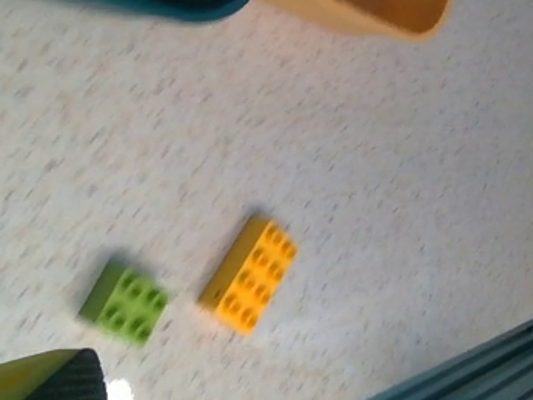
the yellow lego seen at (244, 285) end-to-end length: 6 centimeters
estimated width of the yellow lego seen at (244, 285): 4 centimeters
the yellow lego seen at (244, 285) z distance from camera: 34 centimeters
